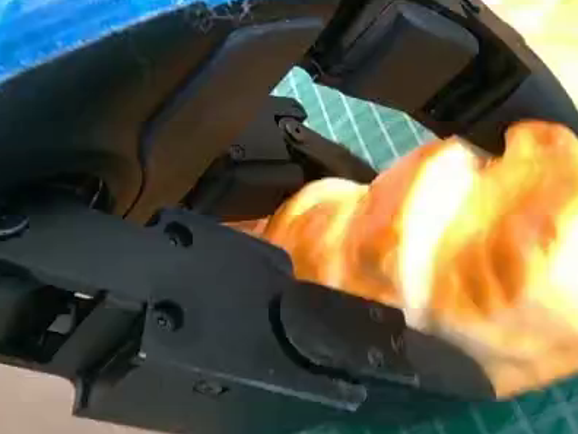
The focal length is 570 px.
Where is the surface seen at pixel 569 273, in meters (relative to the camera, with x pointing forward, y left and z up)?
(0.101, -0.051, -0.010)

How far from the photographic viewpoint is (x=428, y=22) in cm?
11.1

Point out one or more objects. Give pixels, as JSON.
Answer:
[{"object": "toasted bread", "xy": [456, 254]}]

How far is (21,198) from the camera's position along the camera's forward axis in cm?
6.6

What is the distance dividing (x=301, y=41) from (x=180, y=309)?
3.7 centimetres

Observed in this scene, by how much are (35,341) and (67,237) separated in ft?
0.05

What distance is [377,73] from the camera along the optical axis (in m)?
0.12

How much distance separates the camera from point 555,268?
0.10 meters

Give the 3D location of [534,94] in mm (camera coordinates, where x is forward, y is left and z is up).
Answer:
(124, -53, 26)

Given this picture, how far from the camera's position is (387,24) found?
0.359 ft

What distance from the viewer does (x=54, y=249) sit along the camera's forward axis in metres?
0.07

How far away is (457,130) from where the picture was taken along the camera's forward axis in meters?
0.13

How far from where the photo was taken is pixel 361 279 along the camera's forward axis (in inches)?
4.51
